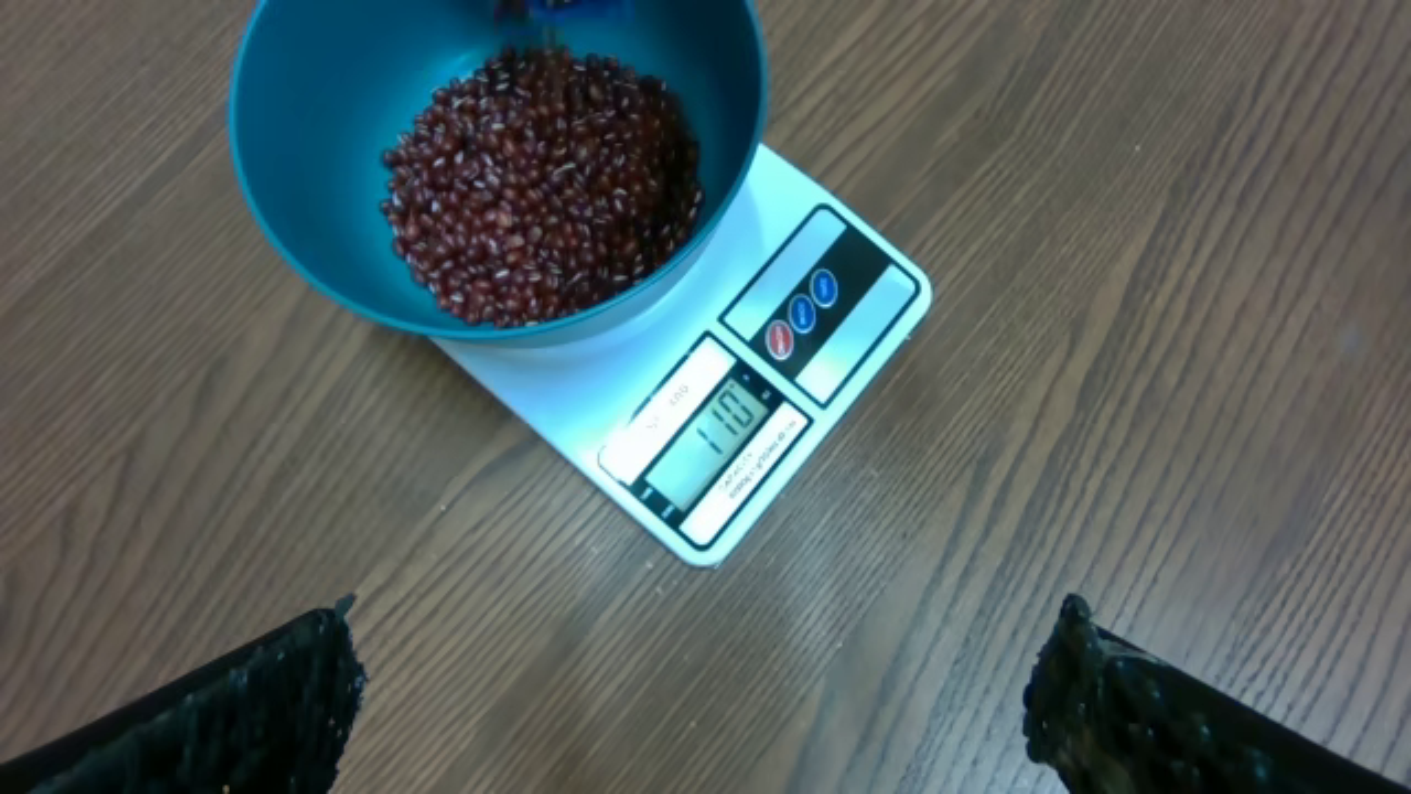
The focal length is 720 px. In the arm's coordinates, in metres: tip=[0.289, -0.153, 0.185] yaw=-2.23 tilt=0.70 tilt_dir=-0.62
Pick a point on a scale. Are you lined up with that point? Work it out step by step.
Scale: at (858, 263)
Going straight down, the gripper lands at: (718, 605)
Offset right in the picture ~ 0.056 m
Offset up in the picture ~ 0.136 m
Picture right, in the arm's axes = (cos(yaw), sin(yaw)) = (cos(-2.23), sin(-2.23)) = (-0.612, -0.790)
Picture up, in the arm's axes = (-sin(yaw), cos(yaw)) = (0.790, -0.612)
Move = offset right * picture right + offset up * picture up = 0.056 * (-0.612, -0.790) + 0.136 * (0.790, -0.612) = (0.073, -0.127) m
New position = tip + move = (0.289, -0.153) + (0.073, -0.127) = (0.362, -0.280) m
Distance to move = sqrt(0.073**2 + (-0.127)**2) = 0.146 m
Lined up (within 0.02 m)? 0.146 >= 0.02, so no
